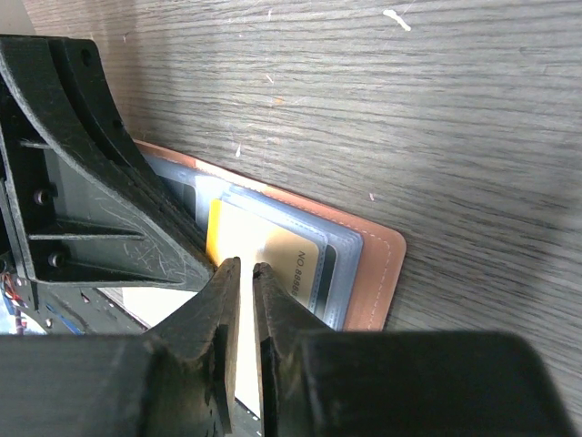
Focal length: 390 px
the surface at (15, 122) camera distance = 0.141 metres
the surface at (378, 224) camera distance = 0.130 metres
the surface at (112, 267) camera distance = 0.172 metres
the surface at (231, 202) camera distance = 0.156 metres
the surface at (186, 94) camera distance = 0.173 metres
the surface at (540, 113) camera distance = 0.098 metres
